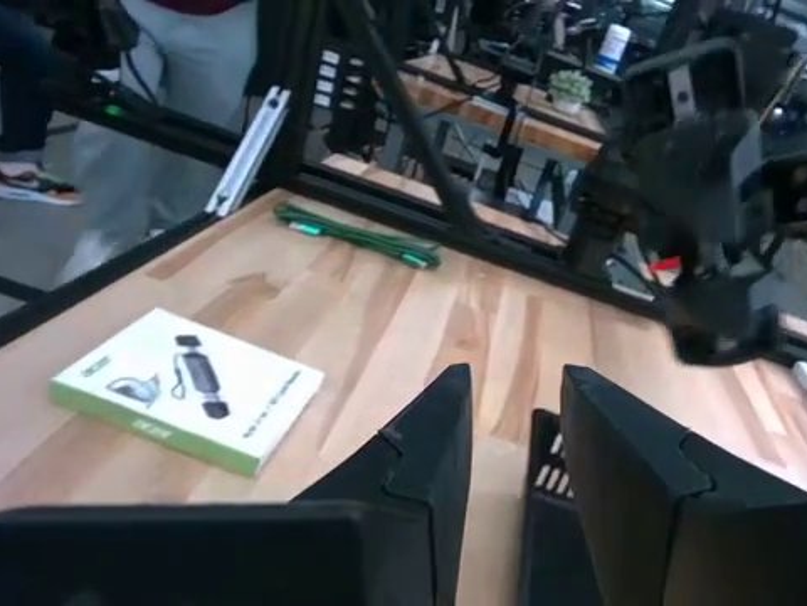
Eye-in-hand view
Relative to the end effector, the white-and-green cardboard card-reader box near (180,384) falls on the left.
Along the gripper's pointing direction, the white-and-green cardboard card-reader box near (180,384) lies ahead of the fingertips by 169 mm.
